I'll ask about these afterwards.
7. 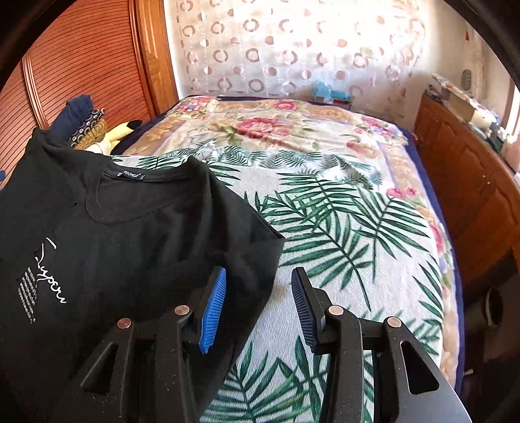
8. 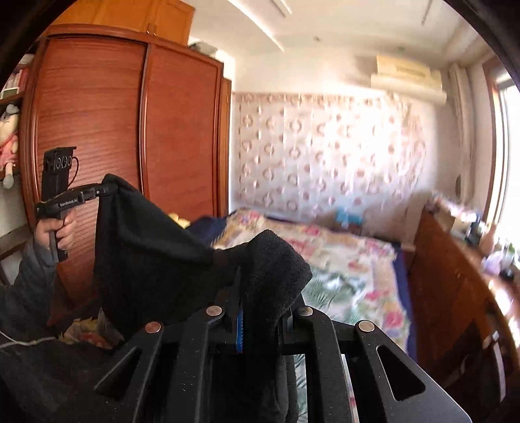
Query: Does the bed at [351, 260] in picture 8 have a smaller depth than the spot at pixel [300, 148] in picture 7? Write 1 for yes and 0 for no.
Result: 0
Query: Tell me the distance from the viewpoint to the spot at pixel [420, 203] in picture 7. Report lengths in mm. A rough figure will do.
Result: 496
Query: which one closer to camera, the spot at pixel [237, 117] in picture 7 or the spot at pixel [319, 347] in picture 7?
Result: spot at pixel [319, 347] in picture 7
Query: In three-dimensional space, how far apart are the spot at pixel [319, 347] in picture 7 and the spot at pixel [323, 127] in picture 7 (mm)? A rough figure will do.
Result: 905
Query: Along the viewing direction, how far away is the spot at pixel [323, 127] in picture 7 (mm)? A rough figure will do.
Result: 785
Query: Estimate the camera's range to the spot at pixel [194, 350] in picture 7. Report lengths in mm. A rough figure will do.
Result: 65
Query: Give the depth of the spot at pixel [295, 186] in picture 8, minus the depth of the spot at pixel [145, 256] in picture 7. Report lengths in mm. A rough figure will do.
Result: 2155
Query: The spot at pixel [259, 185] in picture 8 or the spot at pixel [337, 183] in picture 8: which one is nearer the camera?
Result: spot at pixel [337, 183] in picture 8
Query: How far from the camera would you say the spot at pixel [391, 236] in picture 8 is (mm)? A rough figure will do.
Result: 1917
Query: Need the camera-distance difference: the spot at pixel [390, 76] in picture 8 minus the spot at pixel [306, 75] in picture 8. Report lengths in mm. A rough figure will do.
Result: -566
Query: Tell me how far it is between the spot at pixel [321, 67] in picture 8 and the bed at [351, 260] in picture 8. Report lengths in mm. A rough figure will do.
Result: 2151
